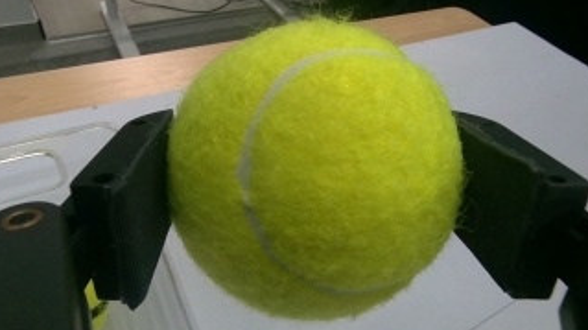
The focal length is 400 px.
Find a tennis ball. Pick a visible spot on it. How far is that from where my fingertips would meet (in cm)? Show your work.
Where the fingertips would meet: pixel (299, 155), depth ≈ 10.8 cm
Tennis ball: pixel (316, 177), depth ≈ 7.8 cm
Ahead = object depth − fingertip depth = 7.8 − 10.8 = -3.0 cm
Right of the fingertips ≈ 0.2 cm
Down from the fingertips ≈ 0.6 cm
Distance = √(ahead² + right² + down²) = √((-3.0)² + 0.2² + 0.6²) = 3.1 cm
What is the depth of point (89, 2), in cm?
184.4
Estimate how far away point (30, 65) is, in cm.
149.4
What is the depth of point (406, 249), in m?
0.09
